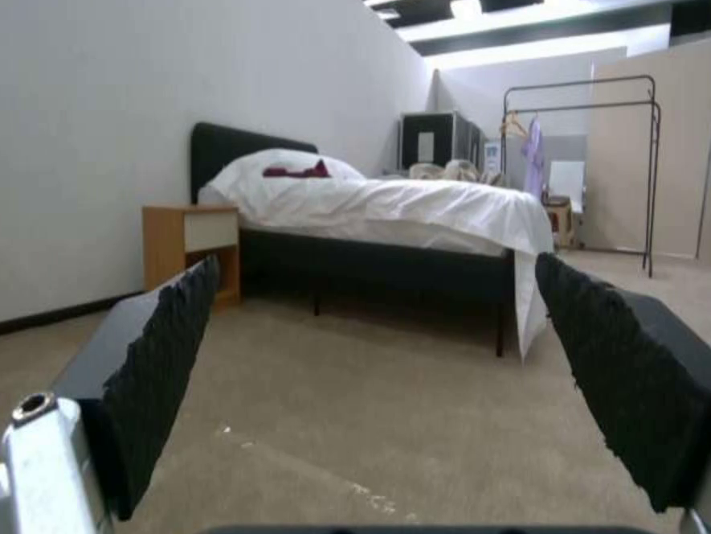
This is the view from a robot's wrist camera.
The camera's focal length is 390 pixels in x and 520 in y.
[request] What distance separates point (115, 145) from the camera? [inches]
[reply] ~83.9 in
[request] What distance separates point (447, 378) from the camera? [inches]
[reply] ~58.4 in
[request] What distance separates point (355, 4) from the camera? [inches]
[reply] ~166.5 in
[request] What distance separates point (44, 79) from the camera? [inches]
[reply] ~71.9 in
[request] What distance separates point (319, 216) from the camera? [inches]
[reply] ~82.1 in
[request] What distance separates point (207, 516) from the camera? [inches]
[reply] ~32.4 in
